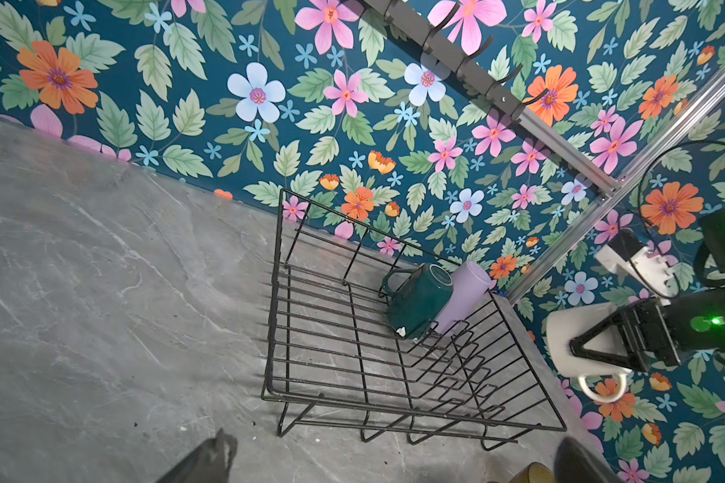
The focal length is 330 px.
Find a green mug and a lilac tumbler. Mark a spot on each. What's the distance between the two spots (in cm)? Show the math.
Green mug: pixel (416, 302), depth ≈ 54.8 cm
Lilac tumbler: pixel (469, 279), depth ≈ 60.2 cm
Gap across the image ≈ 10.5 cm
Depth gap = 60.2 - 54.8 = 5.4 cm
Distance = √(gap across the image² + depth gap²) = √(10.5² + 5.4²) = 11.8 cm
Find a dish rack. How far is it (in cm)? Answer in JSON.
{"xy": [456, 384], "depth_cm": 61.1}
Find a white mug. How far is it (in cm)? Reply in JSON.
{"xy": [568, 322], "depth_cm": 42.8}
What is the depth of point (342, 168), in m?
0.678
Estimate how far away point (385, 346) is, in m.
0.577
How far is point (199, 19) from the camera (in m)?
0.480
